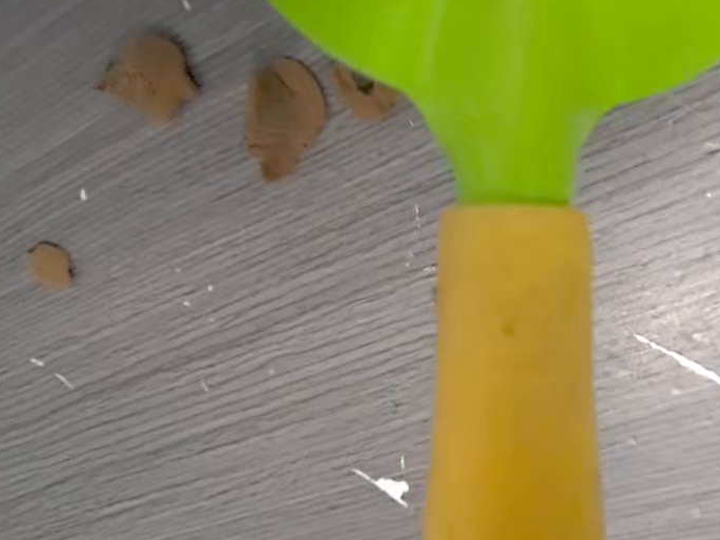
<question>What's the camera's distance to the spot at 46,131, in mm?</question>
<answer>About 227 millimetres from the camera.</answer>
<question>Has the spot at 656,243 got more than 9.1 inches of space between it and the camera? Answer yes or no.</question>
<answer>No.</answer>
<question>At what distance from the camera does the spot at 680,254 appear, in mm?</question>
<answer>163 millimetres.</answer>
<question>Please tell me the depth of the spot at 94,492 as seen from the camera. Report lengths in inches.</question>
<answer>Close to 11.0 inches.</answer>
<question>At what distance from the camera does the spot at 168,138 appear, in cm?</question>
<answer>Roughly 21.1 centimetres from the viewpoint.</answer>
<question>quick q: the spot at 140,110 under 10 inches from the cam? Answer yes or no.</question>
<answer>Yes.</answer>
